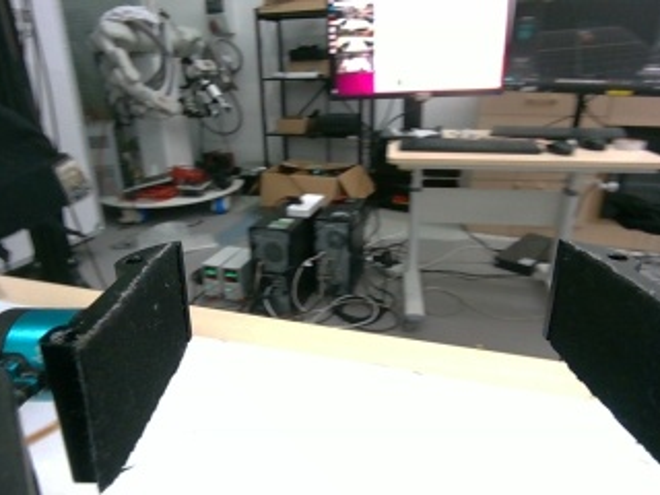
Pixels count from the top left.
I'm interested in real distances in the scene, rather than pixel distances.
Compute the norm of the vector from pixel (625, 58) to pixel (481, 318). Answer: About 1.03 m.
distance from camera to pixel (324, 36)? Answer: Somewhere near 3.23 m.
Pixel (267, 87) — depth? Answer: I'd say 3.40 m.
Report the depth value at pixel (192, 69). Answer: Somewhere near 3.05 m.
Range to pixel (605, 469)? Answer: I'd say 0.32 m.
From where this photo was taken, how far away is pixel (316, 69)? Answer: 3.17 m or so.
